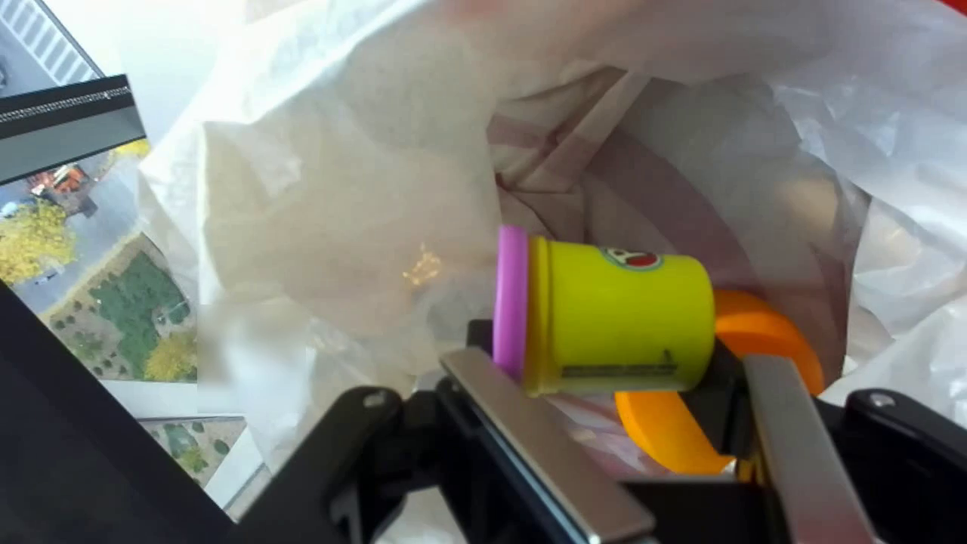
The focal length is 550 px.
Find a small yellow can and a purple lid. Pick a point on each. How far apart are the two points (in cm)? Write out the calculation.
Small yellow can: pixel (602, 308), depth: about 13.6 cm
Purple lid: pixel (511, 246), depth: about 13.4 cm
Offset across the image: about 2.7 cm
Depth offset = 13.6 - 13.4 = 0.2 cm
Total distance = sqrt(offset across the image^2 + depth offset^2) = sqrt(2.7^2 + 0.2^2) = 2.7 cm
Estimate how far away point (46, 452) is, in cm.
71.8
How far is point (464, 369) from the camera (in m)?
0.12
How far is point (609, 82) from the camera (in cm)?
19.9
